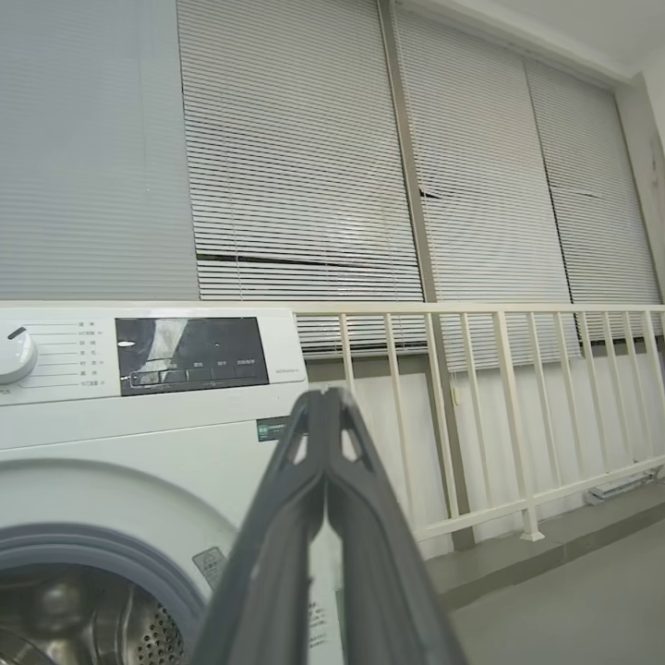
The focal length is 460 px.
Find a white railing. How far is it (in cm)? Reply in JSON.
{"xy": [644, 428], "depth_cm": 202.1}
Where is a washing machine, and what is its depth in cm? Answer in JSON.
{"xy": [28, 441], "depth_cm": 39.2}
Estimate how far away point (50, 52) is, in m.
1.26
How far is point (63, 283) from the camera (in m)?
1.16
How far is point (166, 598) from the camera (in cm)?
42.3
